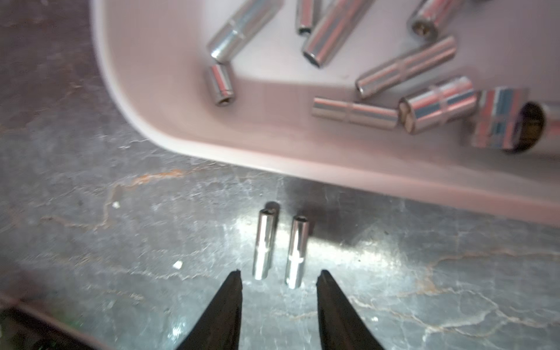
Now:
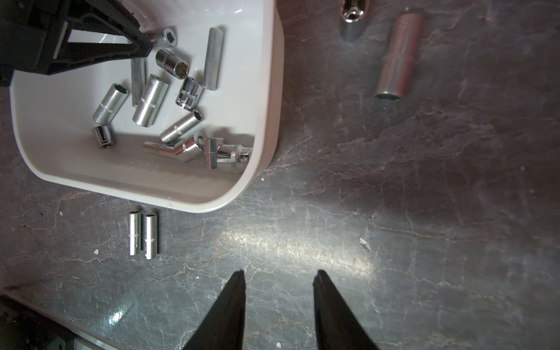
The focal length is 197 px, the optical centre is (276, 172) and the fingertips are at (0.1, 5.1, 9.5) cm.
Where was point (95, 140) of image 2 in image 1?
[206, 89]
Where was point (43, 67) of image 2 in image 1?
out of view
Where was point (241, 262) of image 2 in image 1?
[475, 305]
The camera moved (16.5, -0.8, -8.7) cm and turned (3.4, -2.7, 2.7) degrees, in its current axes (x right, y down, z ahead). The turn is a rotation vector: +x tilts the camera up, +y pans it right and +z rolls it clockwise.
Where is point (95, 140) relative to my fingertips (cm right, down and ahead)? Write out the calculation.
In image 1: (206, 89)
Lens distortion: small
Without the rotation = (206, 89) rotated by (-3.4, 2.7, -2.7) degrees = (214, 107)
Disparity in x = 214 - 95 = 119 px
Pixels from centre = 214 - 276 = -62 px
Depth = (focal length * move right - pixels from centre * move ahead) / disparity = (197 * 16.5 - (-62) * (-8.7)) / 119 = (3250.5 - 539.4) / 119 = 2711.1 / 119 = 22.8 cm
Right of the camera ~ -21.1 cm
Down from the camera ~ -3.5 cm
Offset = (right, down, depth) - fingertips = (-21.1, -3.5, 22.8) - (0.1, 5.1, 9.5) = (-21.2, -8.6, 13.3) cm
If I closed now, would that point be between the fingertips? no
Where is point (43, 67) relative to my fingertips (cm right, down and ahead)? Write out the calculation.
In image 1: out of view, so can't triangulate
Estimated depth ~ 13.9 cm
Right of the camera ~ -16.5 cm
Down from the camera ~ -6.9 cm
Offset = (right, down, depth) - fingertips = (-16.5, -6.9, 13.9) - (0.1, 5.1, 9.5) = (-16.6, -12.0, 4.4) cm
If I closed now, would that point be between the fingertips? no
